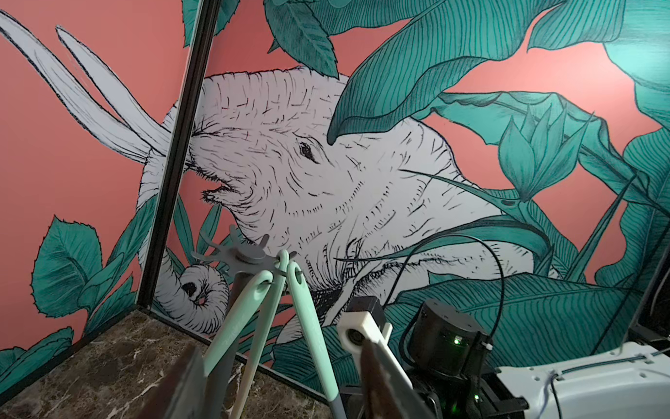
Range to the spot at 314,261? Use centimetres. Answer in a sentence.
The depth is 79.7 cm.

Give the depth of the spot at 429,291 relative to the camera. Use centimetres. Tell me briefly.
Somewhere near 78.4 cm.

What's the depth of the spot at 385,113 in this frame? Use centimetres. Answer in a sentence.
It's roughly 72.2 cm from the lens.

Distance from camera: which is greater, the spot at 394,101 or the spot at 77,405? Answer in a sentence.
The spot at 394,101 is farther.

